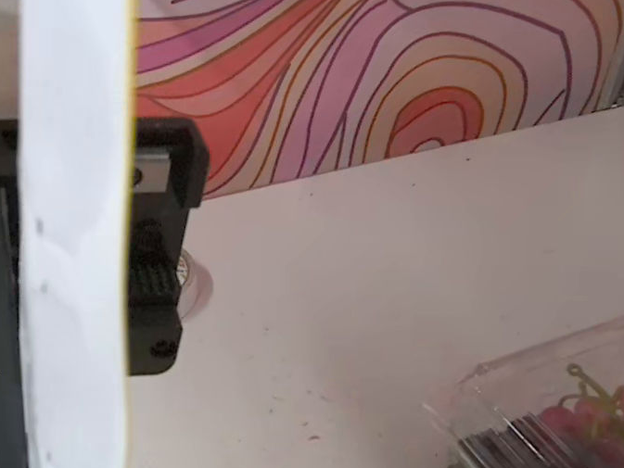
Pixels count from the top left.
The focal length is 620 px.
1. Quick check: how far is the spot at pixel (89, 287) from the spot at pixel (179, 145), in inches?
~4.5 in
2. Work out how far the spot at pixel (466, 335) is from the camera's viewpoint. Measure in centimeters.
~54.7 cm
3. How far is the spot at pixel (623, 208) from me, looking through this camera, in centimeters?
~66.8 cm
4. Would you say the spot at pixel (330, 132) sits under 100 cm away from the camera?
yes
